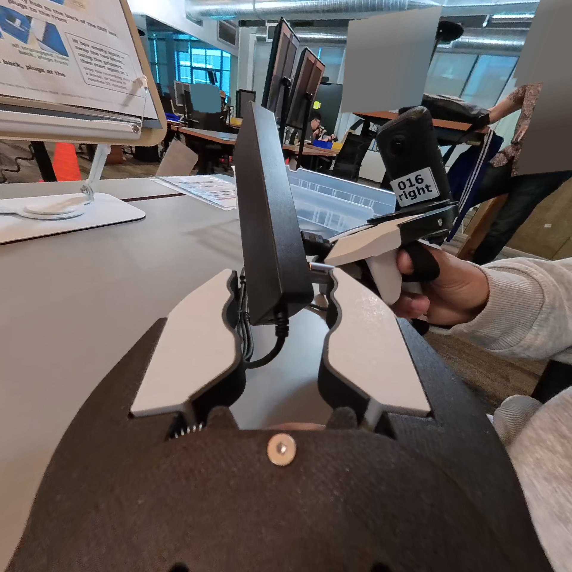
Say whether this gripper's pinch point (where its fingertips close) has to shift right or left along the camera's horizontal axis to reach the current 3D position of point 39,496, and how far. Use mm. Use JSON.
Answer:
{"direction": "left", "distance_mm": 47}

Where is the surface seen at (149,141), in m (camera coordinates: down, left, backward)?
(-0.237, 0.224, -0.395)

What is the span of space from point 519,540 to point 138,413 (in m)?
0.08

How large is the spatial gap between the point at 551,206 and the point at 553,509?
4.54 meters

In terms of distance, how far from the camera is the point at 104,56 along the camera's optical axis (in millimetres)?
329

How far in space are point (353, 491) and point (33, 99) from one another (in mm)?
452

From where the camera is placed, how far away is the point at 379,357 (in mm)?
75

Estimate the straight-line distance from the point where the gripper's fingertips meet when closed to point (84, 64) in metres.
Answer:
0.41

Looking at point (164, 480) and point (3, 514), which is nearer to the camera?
point (164, 480)

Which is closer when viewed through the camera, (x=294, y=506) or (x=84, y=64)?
(x=294, y=506)

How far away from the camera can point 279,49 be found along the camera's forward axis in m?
0.92

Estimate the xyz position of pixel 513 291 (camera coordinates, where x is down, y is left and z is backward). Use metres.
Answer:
(0.005, -0.209, -0.221)

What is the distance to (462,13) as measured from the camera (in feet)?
11.56

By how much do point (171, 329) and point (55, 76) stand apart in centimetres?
40.9

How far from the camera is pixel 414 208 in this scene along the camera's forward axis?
207mm

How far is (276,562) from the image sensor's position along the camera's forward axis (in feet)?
0.12

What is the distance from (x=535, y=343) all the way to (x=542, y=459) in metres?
0.11

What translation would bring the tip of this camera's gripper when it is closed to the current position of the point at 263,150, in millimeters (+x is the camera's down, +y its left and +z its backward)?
(-86, 14, -23)

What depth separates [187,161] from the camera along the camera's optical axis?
2.49m

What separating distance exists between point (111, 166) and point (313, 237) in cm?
457.2

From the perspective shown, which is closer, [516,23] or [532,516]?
[532,516]

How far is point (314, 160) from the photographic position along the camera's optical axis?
3.72 metres

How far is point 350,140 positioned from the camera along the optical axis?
10.193ft

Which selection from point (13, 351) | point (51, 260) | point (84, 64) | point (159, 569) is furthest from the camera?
point (84, 64)

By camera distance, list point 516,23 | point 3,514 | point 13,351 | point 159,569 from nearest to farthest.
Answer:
point 159,569 < point 3,514 < point 13,351 < point 516,23

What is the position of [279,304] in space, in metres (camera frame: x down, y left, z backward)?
(0.009, 0.003, -0.122)

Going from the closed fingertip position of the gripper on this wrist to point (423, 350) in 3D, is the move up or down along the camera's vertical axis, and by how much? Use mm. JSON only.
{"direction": "down", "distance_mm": 30}
